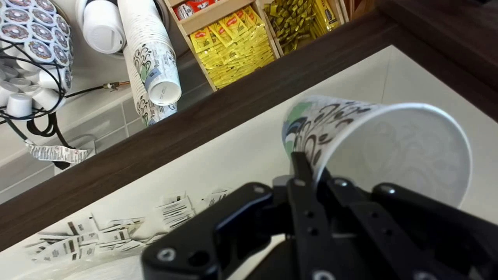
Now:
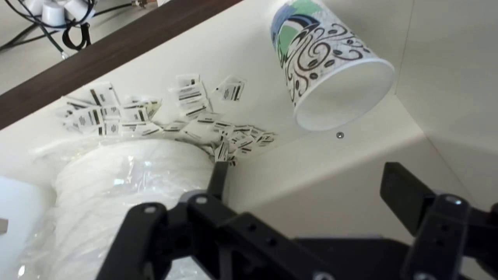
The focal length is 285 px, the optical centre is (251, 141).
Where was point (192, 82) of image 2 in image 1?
[177, 199]
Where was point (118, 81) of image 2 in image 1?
[100, 210]
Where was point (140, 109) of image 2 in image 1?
[121, 231]
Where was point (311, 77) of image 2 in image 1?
hidden
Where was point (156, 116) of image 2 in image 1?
[138, 232]
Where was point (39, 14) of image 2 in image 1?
[4, 106]
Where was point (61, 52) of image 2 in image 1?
[25, 139]
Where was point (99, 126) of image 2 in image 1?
[74, 253]
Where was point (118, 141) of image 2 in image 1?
[95, 265]
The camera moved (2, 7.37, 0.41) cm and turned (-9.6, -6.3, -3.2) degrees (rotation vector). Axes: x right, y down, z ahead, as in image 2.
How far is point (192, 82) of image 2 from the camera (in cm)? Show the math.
In image 1: (177, 199)
Lens distortion: small
With the camera's turn undone = (177, 199) rotated by (9.6, 6.3, 3.2) degrees = (209, 147)
Disparity in y = 147 - 82 = 65 px
Pixels from centre = 147 - 141 = 6 px
Depth = (focal length * move down - pixels from centre * move ahead) / disparity = (285 * 7.37 - 6 * 0.41) / 65 = (2100.45 - 2.46) / 65 = 2097.99 / 65 = 32.3 cm
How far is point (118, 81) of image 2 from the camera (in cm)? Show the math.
In image 1: (100, 210)
Lens distortion: small
With the camera's turn undone = (100, 210) rotated by (9.6, 6.3, 3.2) degrees = (139, 152)
Disparity in y = 152 - 81 = 71 px
Pixels from centre = 152 - 141 = 11 px
Depth = (focal length * move down - pixels from centre * move ahead) / disparity = (285 * 7.37 - 11 * 0.41) / 71 = (2100.45 - 4.51) / 71 = 2095.94 / 71 = 29.5 cm
